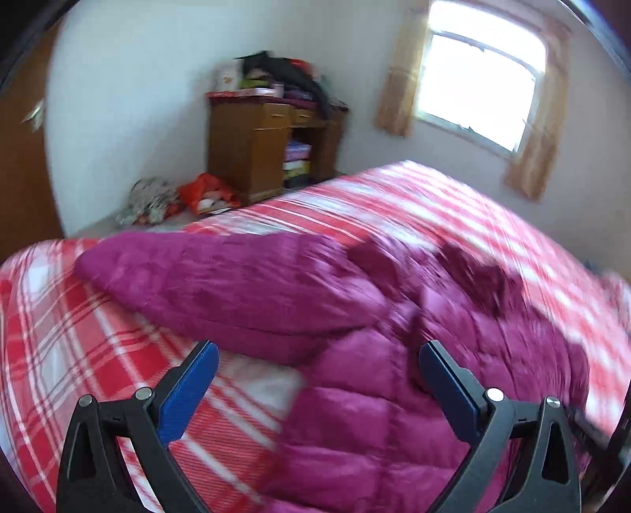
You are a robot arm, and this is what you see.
- Need the farther of the spot at pixel x=357, y=365 and the spot at pixel x=326, y=412 from the camera.
= spot at pixel x=357, y=365
- Range to the jacket seen at x=355, y=316 in millimetres?
= 205
- The spot at pixel x=405, y=104 — depth in millimetres?
= 1596
- Is the spot at pixel x=266, y=130 in front of the spot at pixel x=230, y=314, as seen from the camera?
= No
- Compute the depth of the spot at pixel x=253, y=324 in camera coordinates. (in millimetres)
= 189
